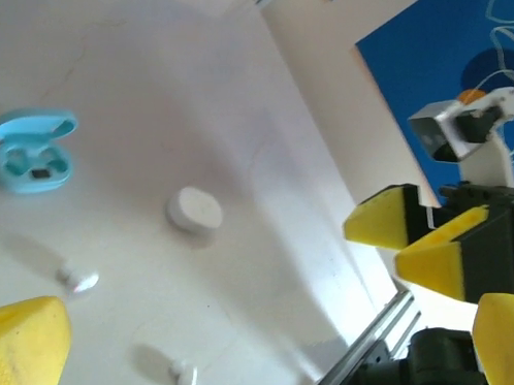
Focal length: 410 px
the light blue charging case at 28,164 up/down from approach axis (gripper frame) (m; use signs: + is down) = 0.059
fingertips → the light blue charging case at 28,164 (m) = 0.277
